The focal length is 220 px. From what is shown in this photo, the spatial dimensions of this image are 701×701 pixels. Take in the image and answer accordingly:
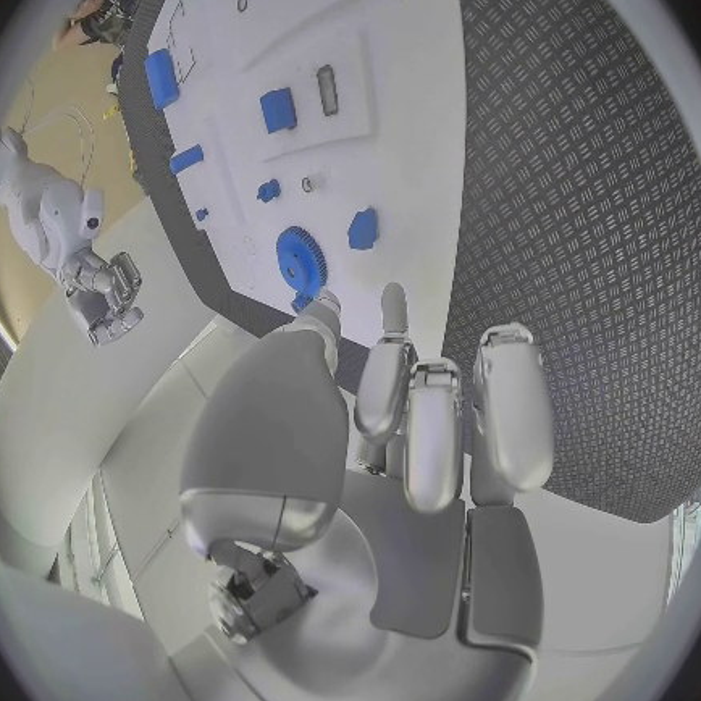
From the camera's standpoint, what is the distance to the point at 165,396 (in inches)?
47.19

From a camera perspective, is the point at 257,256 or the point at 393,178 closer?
the point at 393,178

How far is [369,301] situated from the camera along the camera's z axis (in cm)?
20.3

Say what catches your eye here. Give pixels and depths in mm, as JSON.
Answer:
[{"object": "gear", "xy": [299, 257], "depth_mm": 200}]

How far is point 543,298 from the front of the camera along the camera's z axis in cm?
10.4

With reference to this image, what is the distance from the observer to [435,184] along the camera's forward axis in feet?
0.354

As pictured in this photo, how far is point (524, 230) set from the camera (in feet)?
0.306

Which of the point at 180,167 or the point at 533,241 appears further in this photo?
the point at 180,167

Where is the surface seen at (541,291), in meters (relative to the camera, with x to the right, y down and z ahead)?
(0.119, -0.029, 0.104)

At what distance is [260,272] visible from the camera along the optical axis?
287mm

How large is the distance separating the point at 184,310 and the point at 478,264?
1.593 m

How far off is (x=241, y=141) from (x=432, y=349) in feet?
0.771

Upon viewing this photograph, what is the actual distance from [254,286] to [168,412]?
1356 mm

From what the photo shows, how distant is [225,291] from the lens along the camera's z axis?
0.433 metres

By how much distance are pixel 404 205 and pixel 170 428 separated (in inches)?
60.10

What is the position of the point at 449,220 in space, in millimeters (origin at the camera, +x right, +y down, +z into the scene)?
(61, -64, 118)

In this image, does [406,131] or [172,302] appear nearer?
[406,131]

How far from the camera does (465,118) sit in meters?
0.079
